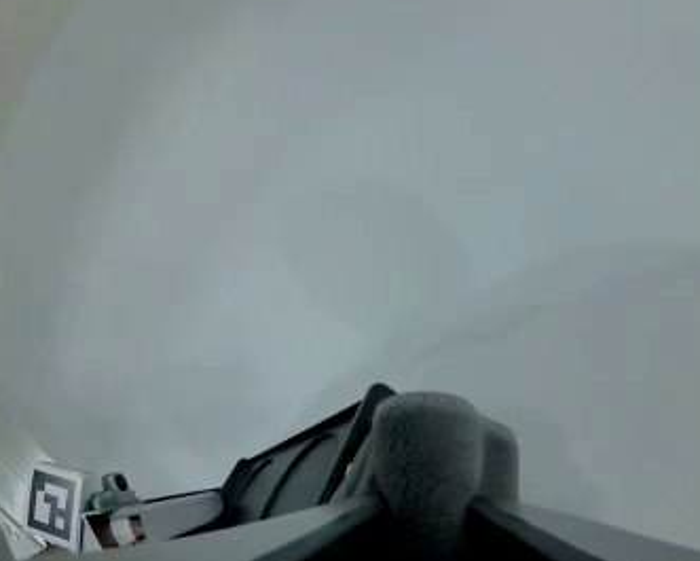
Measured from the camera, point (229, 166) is 50 cm away.
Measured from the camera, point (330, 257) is 51 cm away.
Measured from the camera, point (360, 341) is 54 cm away.
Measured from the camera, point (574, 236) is 46 cm away.
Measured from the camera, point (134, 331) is 58 cm away.
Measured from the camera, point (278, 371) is 57 cm away.
